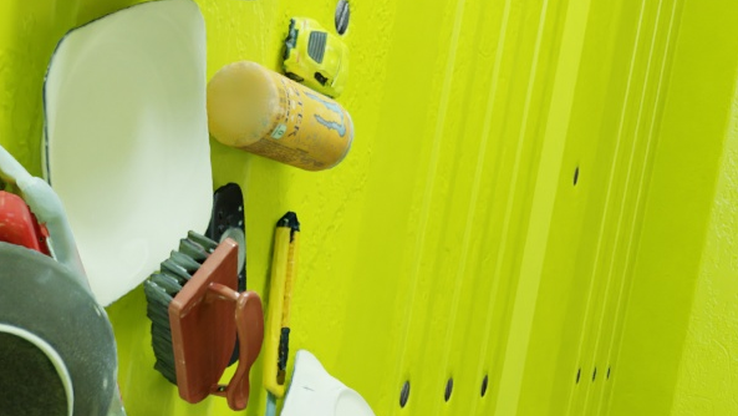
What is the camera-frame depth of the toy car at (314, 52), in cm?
89.7
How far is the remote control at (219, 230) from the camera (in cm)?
82.0
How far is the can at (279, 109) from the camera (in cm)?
82.5
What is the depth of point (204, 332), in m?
0.71
